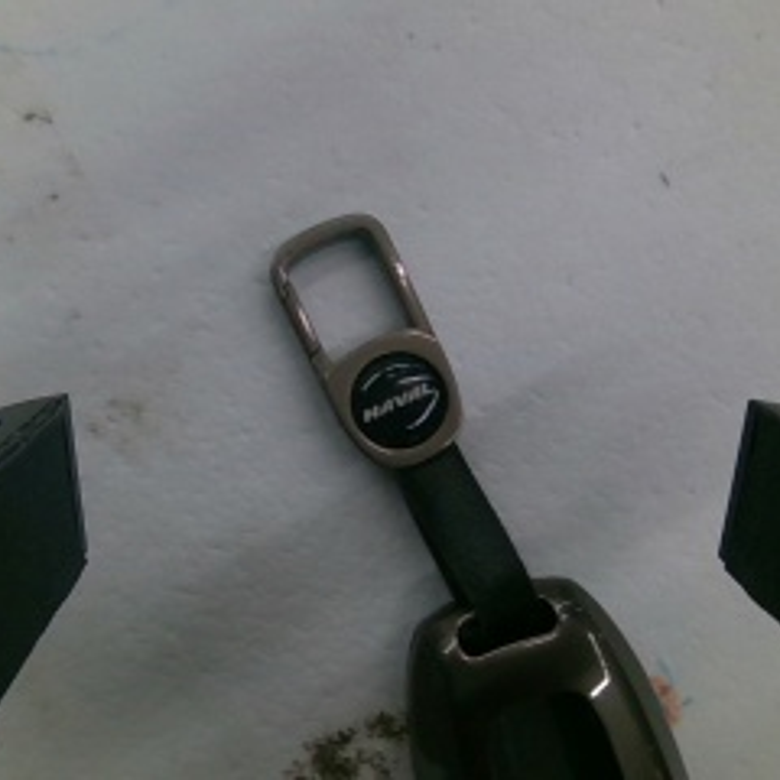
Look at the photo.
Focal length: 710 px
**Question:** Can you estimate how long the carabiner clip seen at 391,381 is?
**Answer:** roughly 4.4 cm

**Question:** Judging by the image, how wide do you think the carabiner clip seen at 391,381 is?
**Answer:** roughly 2.1 cm

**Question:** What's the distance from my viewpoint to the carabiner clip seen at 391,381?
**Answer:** roughly 11.6 cm

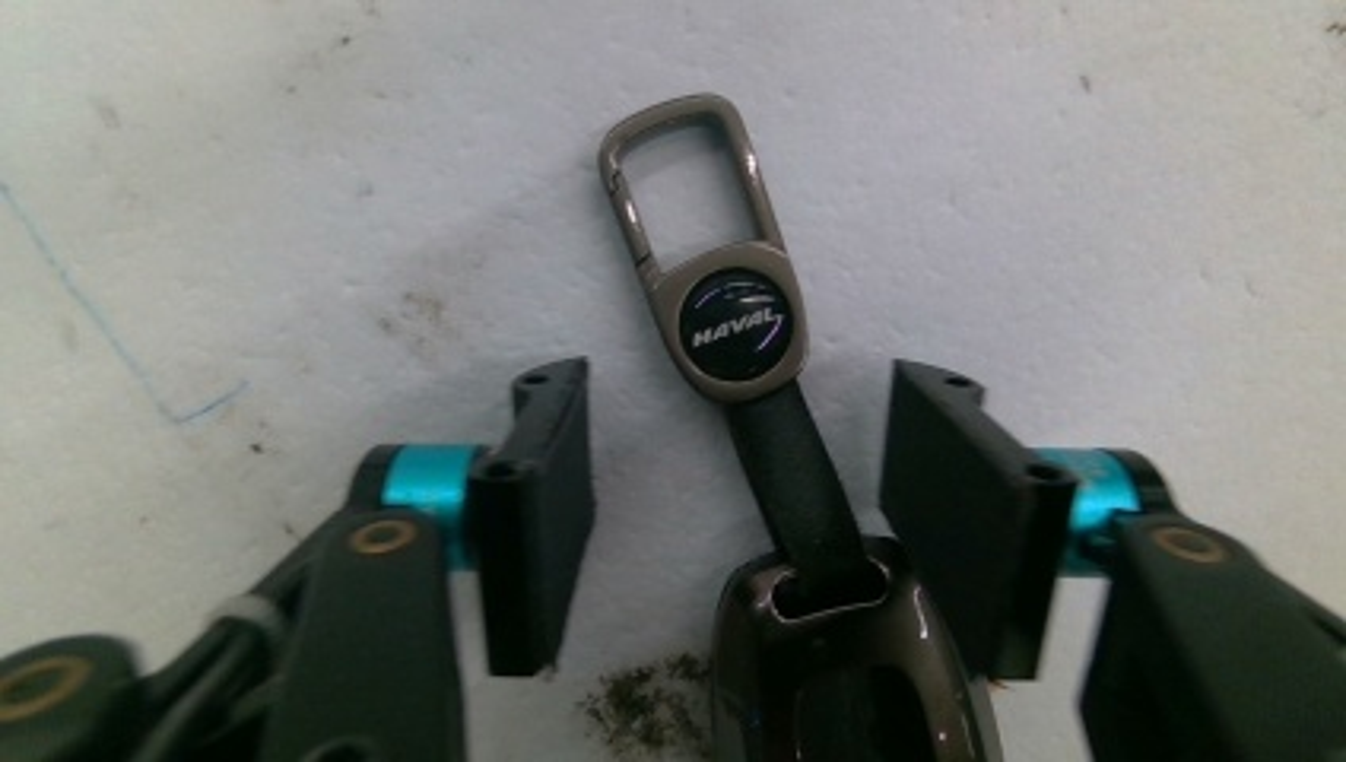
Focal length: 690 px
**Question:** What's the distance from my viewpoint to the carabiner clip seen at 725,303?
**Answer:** roughly 9.7 cm

